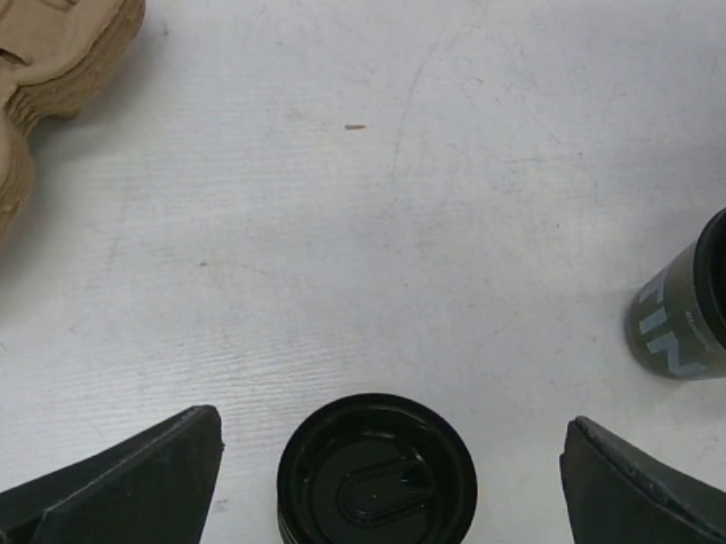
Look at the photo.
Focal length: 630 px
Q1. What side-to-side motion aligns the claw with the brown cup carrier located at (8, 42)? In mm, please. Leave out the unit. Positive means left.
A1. 205

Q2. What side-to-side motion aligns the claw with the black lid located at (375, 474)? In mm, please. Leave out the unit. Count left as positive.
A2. 12

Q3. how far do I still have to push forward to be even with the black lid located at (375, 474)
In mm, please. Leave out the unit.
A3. 63

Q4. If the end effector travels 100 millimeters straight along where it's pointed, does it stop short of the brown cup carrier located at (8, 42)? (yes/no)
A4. Yes.

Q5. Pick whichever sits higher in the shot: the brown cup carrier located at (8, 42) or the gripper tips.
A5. The brown cup carrier located at (8, 42).

